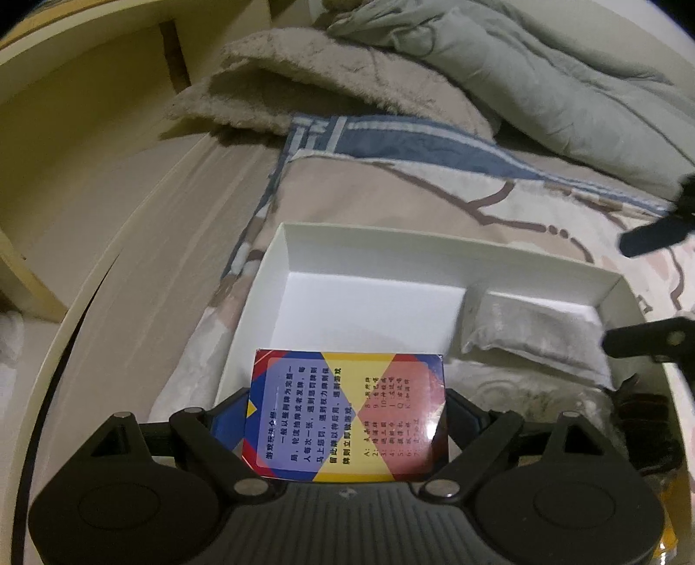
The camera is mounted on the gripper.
Q: So how far away from us is the colourful red-yellow-blue card box at [342, 412] in this picture? Answer in inches. Answer in a sentence.
A: Looking through the camera, the colourful red-yellow-blue card box at [342, 412] is about 5.2 inches away.
Q: Is the surface at [599, 261] more distant from the camera than 4.4 inches?
A: yes
Q: If I'm looking through this camera, how far away is the shallow white cardboard tray at [435, 243]? Answer in inches. Answer in a sentence.
A: The distance between the lens and the shallow white cardboard tray at [435, 243] is 9.2 inches.
Q: Please report the distance between the lens and the surface at [405, 415]. Answer in inches. Answer in a sentence.
A: The distance between the lens and the surface at [405, 415] is 5.1 inches.
Q: From this vantage point, how far off is the surface at [118, 130]? Answer in inches. Answer in a sentence.
A: The distance between the lens and the surface at [118, 130] is 18.1 inches.
Q: What's the camera's distance to the surface at [261, 177]? Answer in inches. Answer in a sentence.
A: Measured from the camera, the surface at [261, 177] is 15.2 inches away.
Q: How far does the colourful red-yellow-blue card box at [342, 412] sit from the shallow white cardboard tray at [435, 243]? Answer in inches. Answer in a sentence.
A: As the crow flies, the shallow white cardboard tray at [435, 243] to the colourful red-yellow-blue card box at [342, 412] is 6.2 inches.
Q: Please report the distance between the lens and the surface at [101, 423]. Answer in inches. Answer in a sentence.
A: The surface at [101, 423] has a depth from the camera of 7.8 inches.
